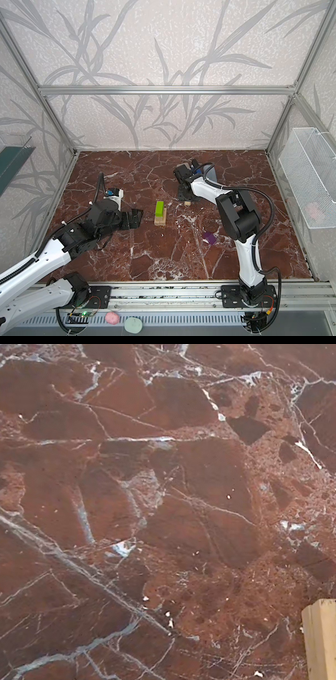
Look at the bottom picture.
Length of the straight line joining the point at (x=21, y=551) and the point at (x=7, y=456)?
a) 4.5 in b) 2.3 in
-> b
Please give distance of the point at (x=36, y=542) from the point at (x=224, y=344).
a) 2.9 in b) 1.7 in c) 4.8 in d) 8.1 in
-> d
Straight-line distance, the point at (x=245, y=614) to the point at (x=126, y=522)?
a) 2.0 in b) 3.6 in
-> b
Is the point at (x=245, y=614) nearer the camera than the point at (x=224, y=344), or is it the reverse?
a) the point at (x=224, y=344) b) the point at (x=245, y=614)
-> b
